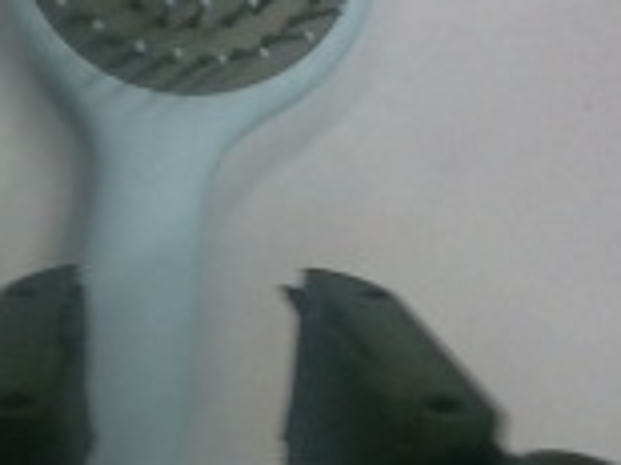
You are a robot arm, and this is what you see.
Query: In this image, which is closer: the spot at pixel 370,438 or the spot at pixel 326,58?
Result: the spot at pixel 370,438
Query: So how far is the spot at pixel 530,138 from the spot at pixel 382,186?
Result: 3.3cm
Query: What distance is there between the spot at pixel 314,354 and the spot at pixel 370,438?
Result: 2.2cm
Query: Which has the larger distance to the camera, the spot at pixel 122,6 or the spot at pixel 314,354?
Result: the spot at pixel 122,6
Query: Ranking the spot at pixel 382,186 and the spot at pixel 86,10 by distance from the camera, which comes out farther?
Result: the spot at pixel 382,186
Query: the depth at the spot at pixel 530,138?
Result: 19.6cm
